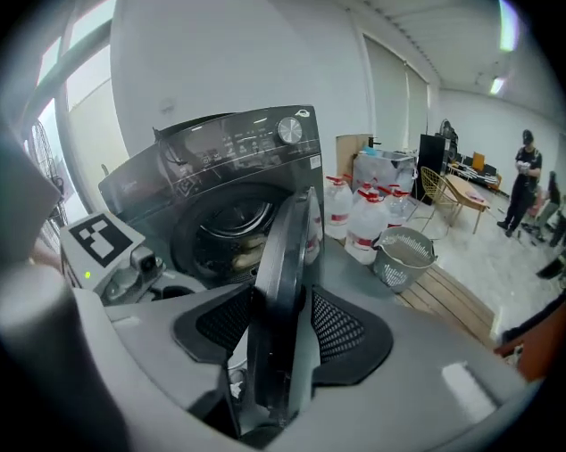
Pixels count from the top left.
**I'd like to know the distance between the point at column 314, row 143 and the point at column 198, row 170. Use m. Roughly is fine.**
0.30 m.

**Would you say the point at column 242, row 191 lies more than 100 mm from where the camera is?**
Yep.

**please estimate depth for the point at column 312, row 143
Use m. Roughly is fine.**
0.33 m.

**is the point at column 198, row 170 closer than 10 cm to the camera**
Nope.

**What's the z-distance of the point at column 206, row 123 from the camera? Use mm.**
205 mm.

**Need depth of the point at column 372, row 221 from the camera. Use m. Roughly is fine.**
0.71 m.

